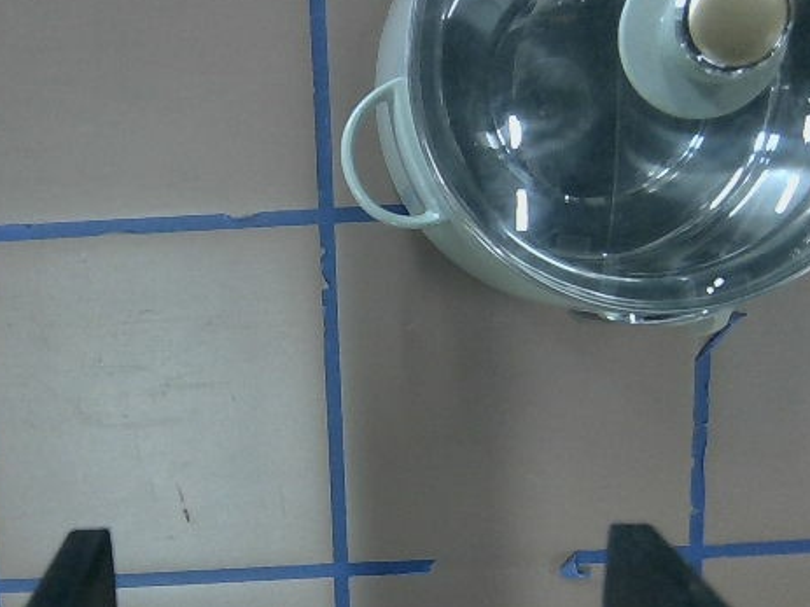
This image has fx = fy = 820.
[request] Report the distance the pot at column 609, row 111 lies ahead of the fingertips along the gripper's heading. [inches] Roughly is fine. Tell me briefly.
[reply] Around 13 inches forward.
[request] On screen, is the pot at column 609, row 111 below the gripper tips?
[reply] No.
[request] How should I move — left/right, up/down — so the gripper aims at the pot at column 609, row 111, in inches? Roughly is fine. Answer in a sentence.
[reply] Slide 6 inches to the right and 4 inches up.
